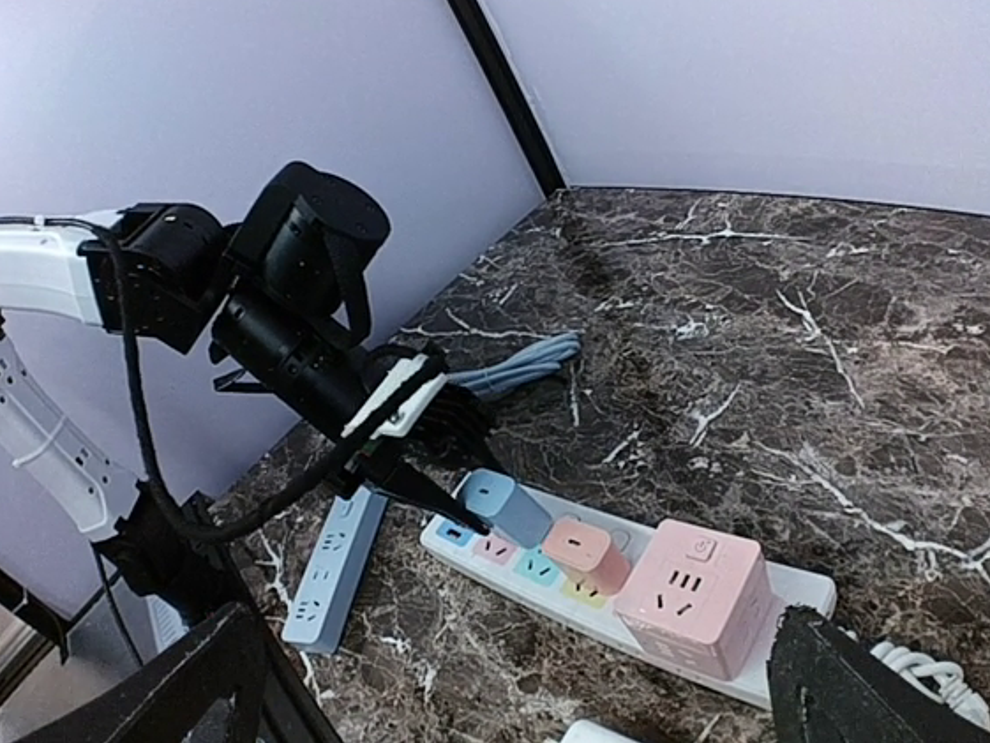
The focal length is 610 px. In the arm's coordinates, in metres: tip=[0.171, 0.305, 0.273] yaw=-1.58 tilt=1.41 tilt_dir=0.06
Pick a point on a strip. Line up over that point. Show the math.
Strip: pixel (803, 590)
Going straight down, the gripper lands: below the picture
Offset right in the picture ~ 0.069 m
Offset up in the picture ~ 0.113 m
Picture right, in the arm's axes = (cos(yaw), sin(yaw)) = (cos(-1.58), sin(-1.58)) = (-0.009, -1.000)
Picture up, in the arm's axes = (-sin(yaw), cos(yaw)) = (1.000, -0.009)
Move = offset right * picture right + offset up * picture up = 0.069 * (-0.009, -1.000) + 0.113 * (1.000, -0.009) = (0.112, -0.070) m
Goal = tip + move = (0.171, 0.305) + (0.112, -0.070) = (0.283, 0.235) m
Length of the move = sqrt(0.112**2 + (-0.070)**2) = 0.132 m
Lined up before the move (within 0.02 m)? 0.132 >= 0.02, so no
